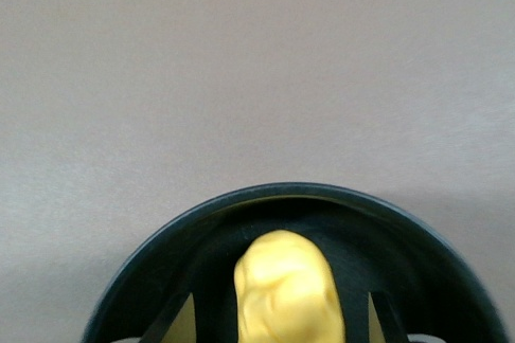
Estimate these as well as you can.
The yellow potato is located 0.030 metres from the end effector's fingertips.
